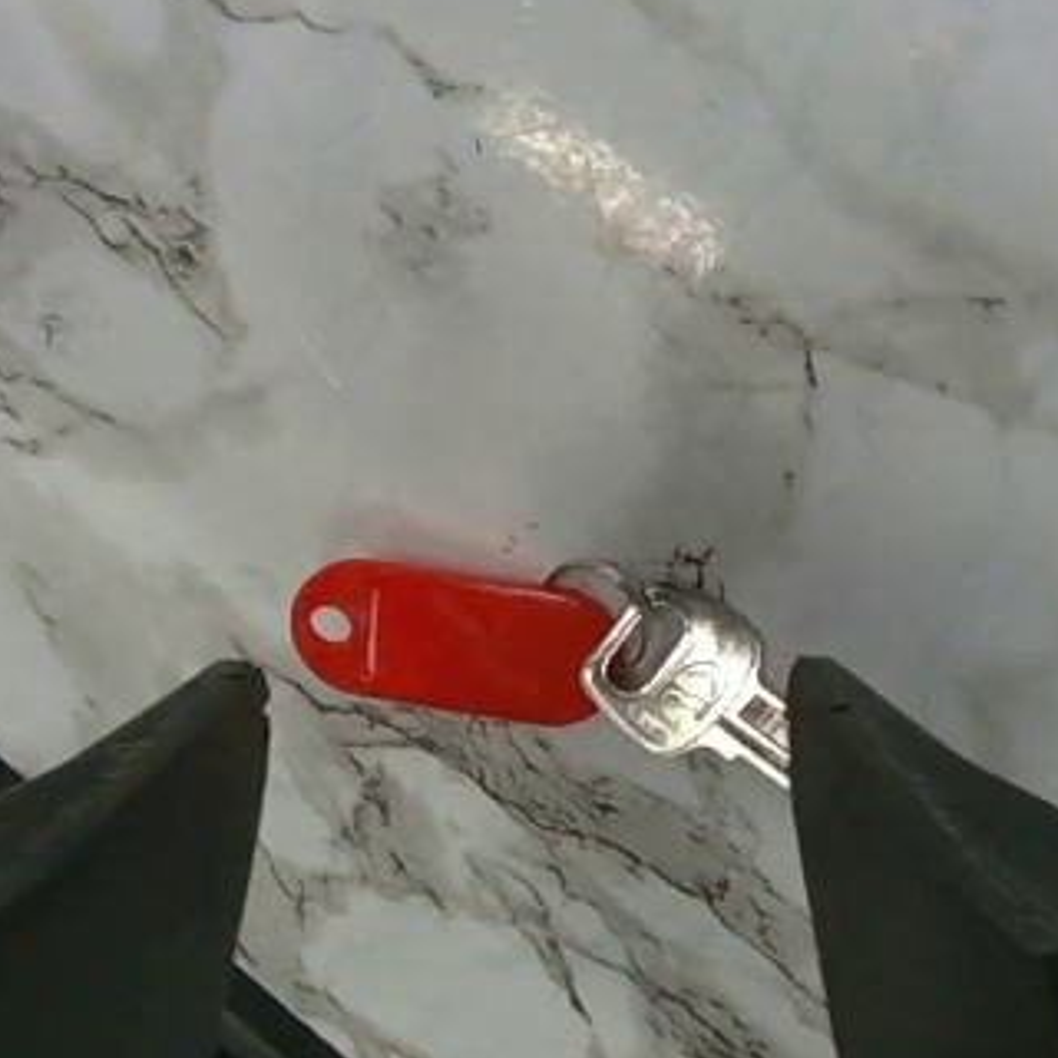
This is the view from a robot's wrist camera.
Q: If the arm slides the silver key at [672, 672] to the right in the image, does that move it toward or away from the red-tagged key at [401, 633]?
A: away from
Q: To shift a zoomed-in viewing window from the silver key at [672, 672] over to the red-tagged key at [401, 633], would the window move right or left?
A: left
